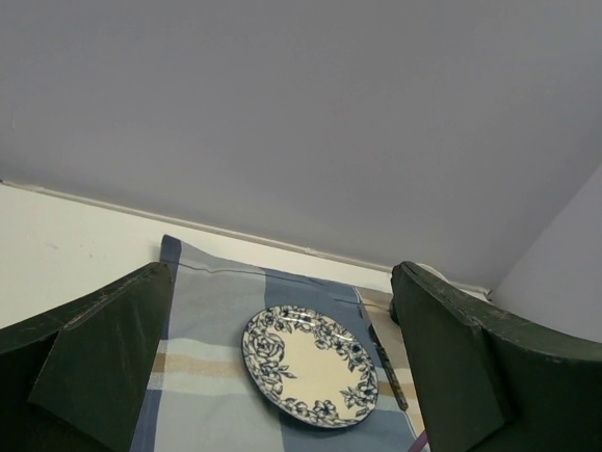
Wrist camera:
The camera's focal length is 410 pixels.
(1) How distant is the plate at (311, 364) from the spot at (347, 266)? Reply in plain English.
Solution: 32.9 cm or so.
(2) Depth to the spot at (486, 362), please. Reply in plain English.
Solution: Depth: 7.9 cm.
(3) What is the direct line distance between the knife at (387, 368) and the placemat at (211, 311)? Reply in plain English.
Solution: The distance is about 30.1 cm.
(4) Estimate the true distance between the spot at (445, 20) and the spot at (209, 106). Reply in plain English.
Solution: Close to 42.1 cm.
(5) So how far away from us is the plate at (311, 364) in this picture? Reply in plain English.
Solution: Roughly 60.6 cm from the viewpoint.
